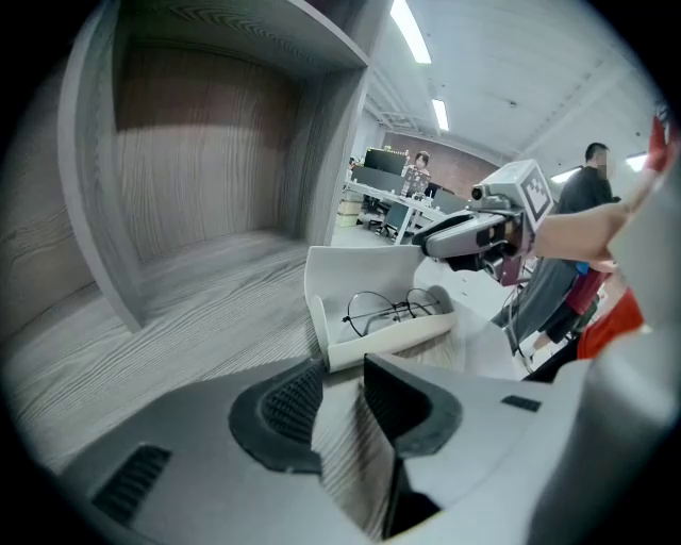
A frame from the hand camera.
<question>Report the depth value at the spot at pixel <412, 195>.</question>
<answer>About 193.8 cm</answer>
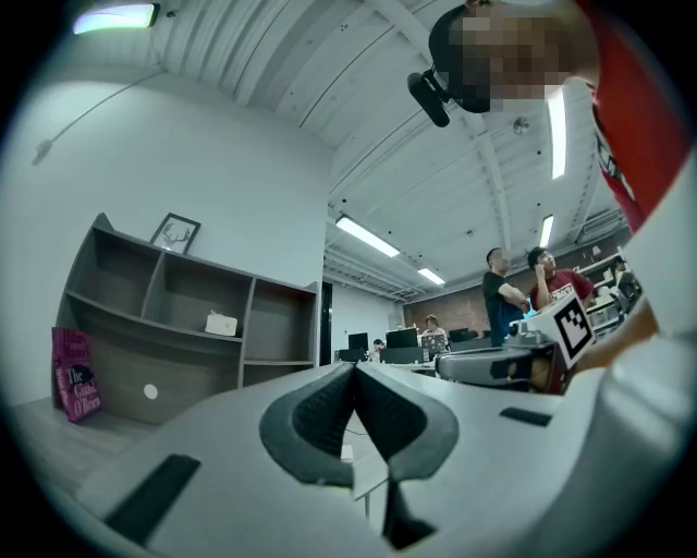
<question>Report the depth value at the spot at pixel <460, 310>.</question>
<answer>About 406.0 cm</answer>
